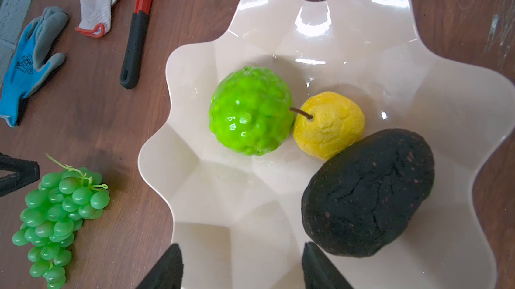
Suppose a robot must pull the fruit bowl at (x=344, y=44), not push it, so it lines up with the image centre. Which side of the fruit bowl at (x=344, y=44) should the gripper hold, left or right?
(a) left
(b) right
a
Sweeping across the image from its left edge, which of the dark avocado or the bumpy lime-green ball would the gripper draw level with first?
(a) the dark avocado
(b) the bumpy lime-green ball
b
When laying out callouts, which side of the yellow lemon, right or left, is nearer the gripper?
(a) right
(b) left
b
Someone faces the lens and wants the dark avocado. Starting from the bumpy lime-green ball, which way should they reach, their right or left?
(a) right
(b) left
b
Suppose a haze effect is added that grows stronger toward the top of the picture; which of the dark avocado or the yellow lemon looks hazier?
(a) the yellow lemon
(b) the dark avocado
a
